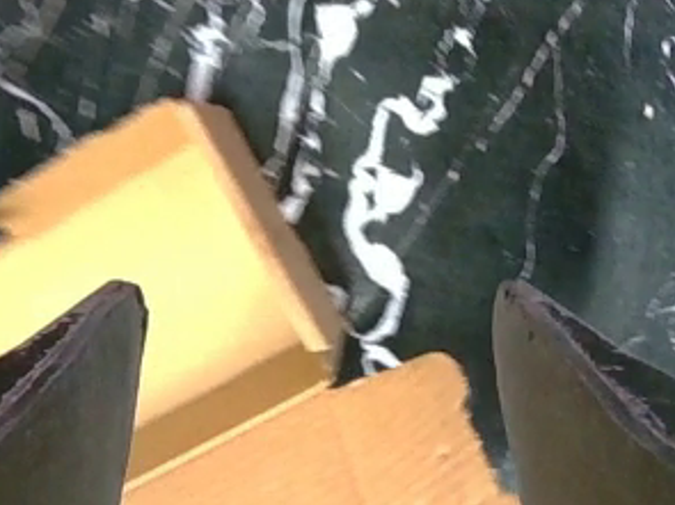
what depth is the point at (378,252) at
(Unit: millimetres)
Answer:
326 millimetres
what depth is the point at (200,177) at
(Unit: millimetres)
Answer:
331 millimetres
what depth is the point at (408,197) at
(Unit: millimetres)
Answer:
322 millimetres
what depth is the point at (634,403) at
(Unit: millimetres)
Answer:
94 millimetres
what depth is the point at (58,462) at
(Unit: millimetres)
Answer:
102 millimetres
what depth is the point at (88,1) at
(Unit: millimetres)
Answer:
331 millimetres
